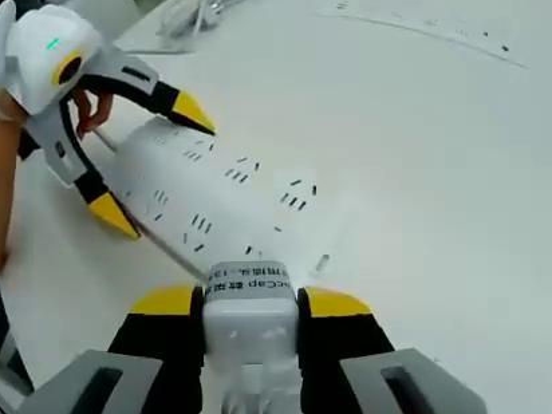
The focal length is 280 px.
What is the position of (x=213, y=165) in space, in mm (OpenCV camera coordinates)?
(-45, -30, 198)

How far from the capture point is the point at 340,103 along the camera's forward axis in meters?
0.232

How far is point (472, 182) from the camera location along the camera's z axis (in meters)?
0.172

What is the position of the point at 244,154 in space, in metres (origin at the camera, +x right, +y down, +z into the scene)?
(-0.023, -0.038, 0.202)

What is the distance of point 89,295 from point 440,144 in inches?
12.75

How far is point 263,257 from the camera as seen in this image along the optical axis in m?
0.157

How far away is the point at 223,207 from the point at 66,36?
0.149 m

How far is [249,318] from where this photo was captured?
92 millimetres

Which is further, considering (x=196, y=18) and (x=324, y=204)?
(x=196, y=18)

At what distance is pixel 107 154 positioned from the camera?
286mm

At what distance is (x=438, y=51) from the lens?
23.2cm

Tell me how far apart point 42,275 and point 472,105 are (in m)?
0.470

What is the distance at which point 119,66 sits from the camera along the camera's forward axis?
185 mm

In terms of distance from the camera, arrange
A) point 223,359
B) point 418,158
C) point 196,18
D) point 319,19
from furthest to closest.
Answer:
point 196,18 > point 319,19 > point 418,158 > point 223,359

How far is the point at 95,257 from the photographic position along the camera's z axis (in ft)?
0.739

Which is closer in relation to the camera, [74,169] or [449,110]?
[74,169]

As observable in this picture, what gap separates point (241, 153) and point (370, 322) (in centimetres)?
15.4

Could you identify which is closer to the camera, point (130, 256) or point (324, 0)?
point (130, 256)

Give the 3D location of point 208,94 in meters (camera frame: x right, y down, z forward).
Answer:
(-0.073, -0.122, 0.285)

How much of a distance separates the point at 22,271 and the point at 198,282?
0.268 metres

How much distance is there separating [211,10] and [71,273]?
411 mm

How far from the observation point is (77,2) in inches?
45.39

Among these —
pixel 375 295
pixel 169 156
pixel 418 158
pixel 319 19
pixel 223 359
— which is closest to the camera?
pixel 223 359
